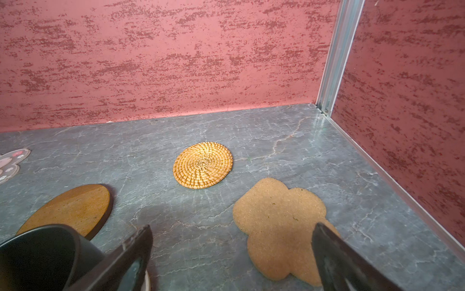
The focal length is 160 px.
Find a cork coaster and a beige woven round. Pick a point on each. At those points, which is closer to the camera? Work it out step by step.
Cork coaster: pixel (276, 213), depth: about 21.3 cm
Beige woven round: pixel (202, 166), depth: about 28.8 cm
Compare the depths: 21.3 < 28.8
Closer: cork coaster
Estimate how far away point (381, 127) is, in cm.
31.7
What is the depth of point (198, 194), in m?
0.249
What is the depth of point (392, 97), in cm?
29.1
